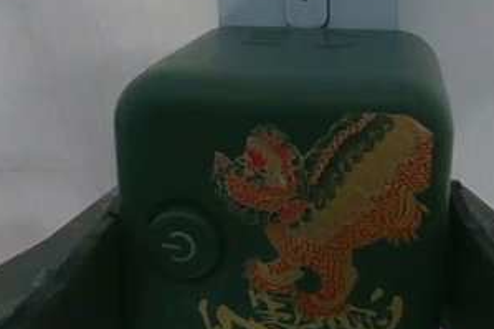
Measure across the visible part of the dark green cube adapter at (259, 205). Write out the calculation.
True span: about 5.2 cm
Edges: (122, 202), (447, 211)
Apparent span = sqrt((447 - 122)^2 + (211 - 202)^2) = 325 px
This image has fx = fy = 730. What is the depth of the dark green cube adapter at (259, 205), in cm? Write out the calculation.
Distance from the camera = focal length * true span / apparent span = 730 * 5.2 / 325 = 11.7 cm
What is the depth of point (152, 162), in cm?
11.5
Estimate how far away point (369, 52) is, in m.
0.14
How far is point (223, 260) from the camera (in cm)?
11.6
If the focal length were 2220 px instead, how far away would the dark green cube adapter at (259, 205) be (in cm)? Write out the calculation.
Distance from the camera = focal length * true span / apparent span = 2220 * 5.2 / 325 = 35.5 cm
